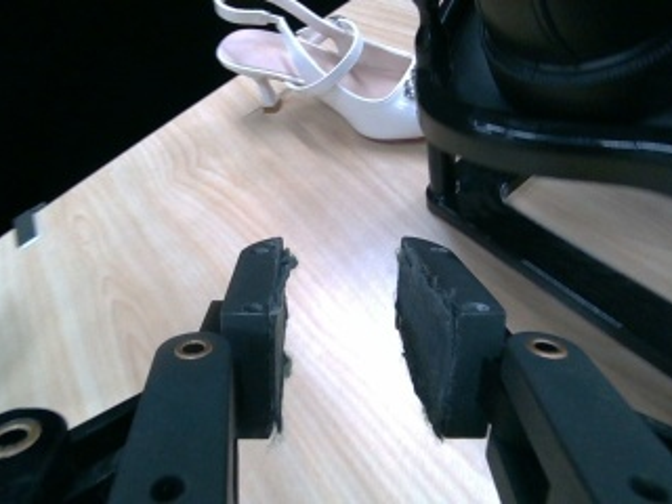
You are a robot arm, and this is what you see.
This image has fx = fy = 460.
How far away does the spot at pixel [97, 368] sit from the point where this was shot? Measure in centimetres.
Maybe 30.8 cm.

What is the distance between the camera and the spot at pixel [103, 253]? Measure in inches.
Around 14.7 in.

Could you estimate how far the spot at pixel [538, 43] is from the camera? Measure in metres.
I'd say 0.157 m.

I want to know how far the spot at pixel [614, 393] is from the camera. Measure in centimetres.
Somewhere near 6.3 cm.

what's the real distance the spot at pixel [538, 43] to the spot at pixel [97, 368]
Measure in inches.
My estimate is 12.5 in.

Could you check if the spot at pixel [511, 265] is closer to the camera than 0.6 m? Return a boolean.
True

